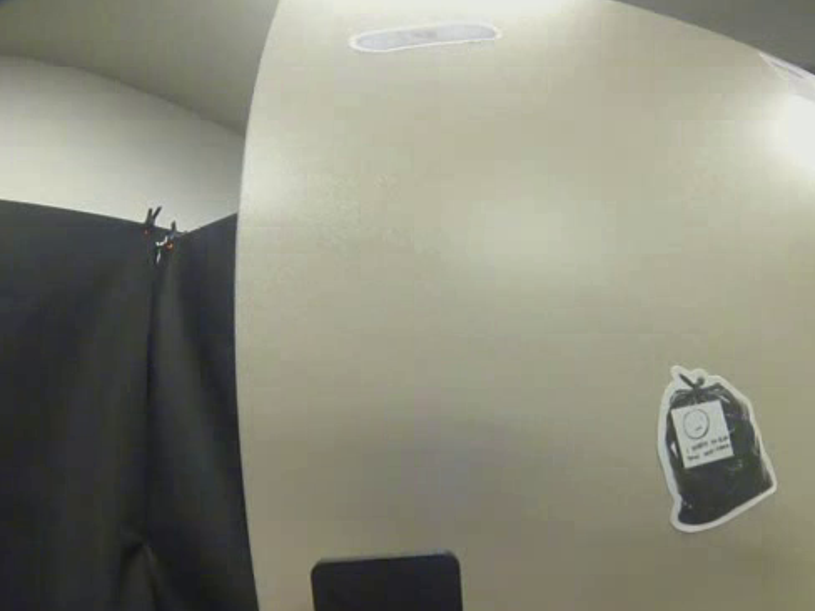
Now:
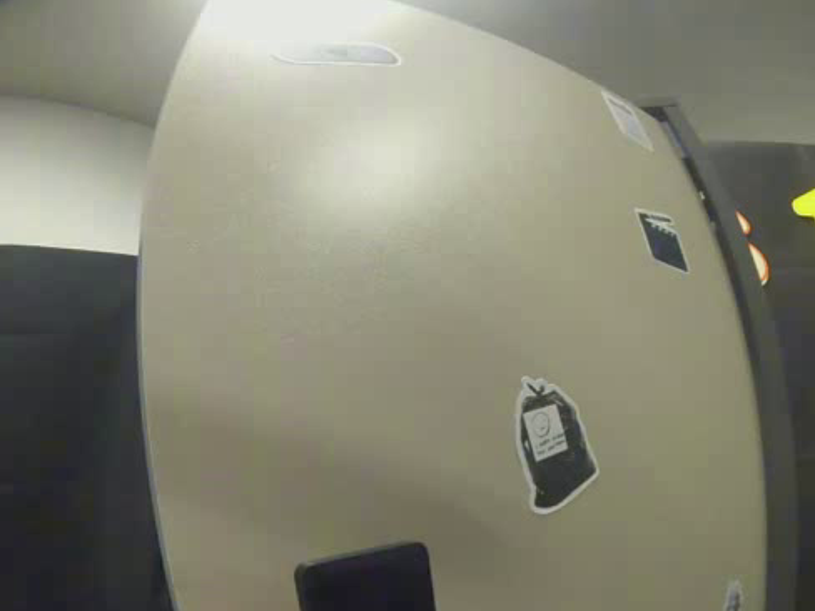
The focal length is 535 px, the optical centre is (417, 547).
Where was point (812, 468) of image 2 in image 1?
out of view
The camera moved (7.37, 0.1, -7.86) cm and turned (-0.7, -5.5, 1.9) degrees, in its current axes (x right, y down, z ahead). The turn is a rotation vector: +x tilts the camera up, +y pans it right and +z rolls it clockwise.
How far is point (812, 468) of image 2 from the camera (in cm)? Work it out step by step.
Same point in image 1: out of view, so can't triangulate
Estimated depth ≈ 67.2 cm
